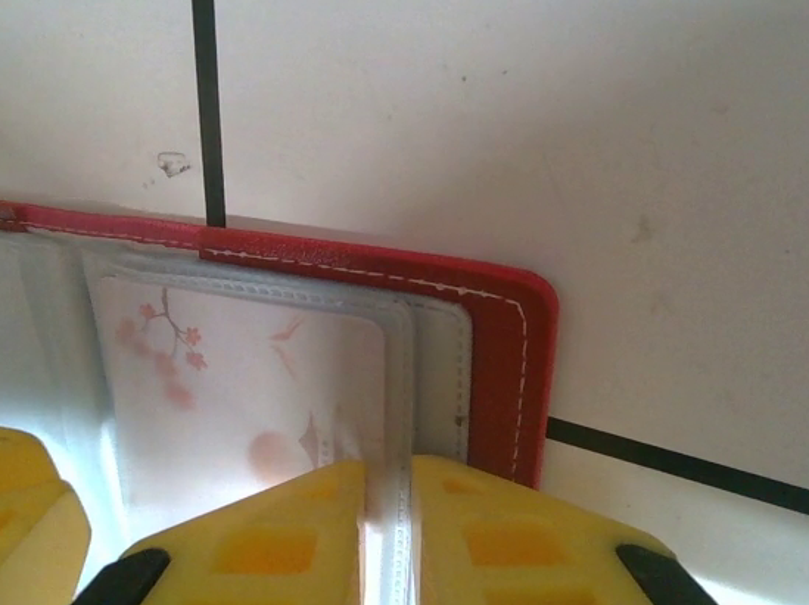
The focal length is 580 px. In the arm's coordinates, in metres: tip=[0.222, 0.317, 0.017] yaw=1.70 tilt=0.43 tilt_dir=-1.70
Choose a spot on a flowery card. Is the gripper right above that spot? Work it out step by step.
Flowery card: at (240, 393)
Going straight down, the gripper lands at: (389, 488)
Gap right in the image ≈ -0.027 m
Gap up in the image ≈ 0.013 m
Image right, in the arm's axes = (cos(yaw), sin(yaw)) = (cos(1.70), sin(1.70)) = (-0.129, 0.992)
Image up, in the arm's axes = (-sin(yaw), cos(yaw)) = (-0.992, -0.129)
Move = gap right × image right + gap up × image up = -0.027 × (-0.129, 0.992) + 0.013 × (-0.992, -0.129) = (-0.009, -0.028) m
Target = tip + move = (0.222, 0.317) + (-0.009, -0.028) = (0.213, 0.289) m
Length of the move = √((-0.009)² + (-0.028)²) = 0.029 m
Lined up (within 0.02 m)? 0.029 ≥ 0.02, so no
